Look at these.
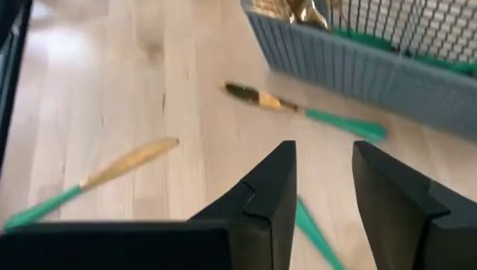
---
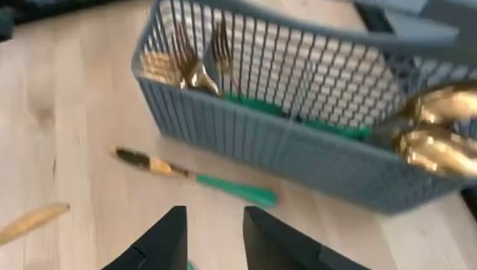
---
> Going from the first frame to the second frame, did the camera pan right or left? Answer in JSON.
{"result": "right"}
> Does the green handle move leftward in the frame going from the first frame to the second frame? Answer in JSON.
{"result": "yes"}
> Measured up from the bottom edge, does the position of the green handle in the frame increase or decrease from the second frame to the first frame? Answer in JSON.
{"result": "increase"}
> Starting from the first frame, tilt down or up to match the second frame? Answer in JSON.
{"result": "up"}
